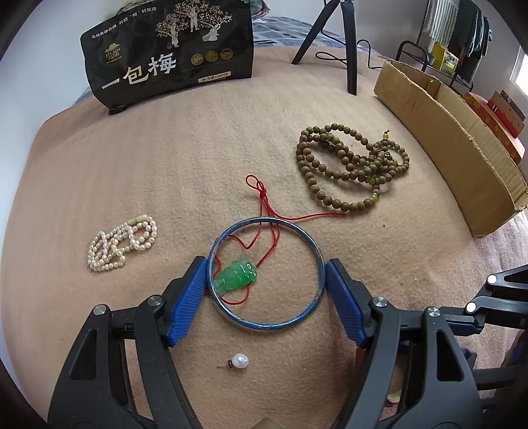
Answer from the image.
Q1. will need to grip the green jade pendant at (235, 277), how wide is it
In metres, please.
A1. about 0.015m

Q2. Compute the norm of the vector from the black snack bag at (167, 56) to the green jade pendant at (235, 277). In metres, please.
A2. about 0.274m

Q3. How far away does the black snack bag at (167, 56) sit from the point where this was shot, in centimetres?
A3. about 18.8cm

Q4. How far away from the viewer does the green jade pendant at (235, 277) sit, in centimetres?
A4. about 11.3cm

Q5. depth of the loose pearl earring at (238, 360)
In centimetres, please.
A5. about 8.6cm

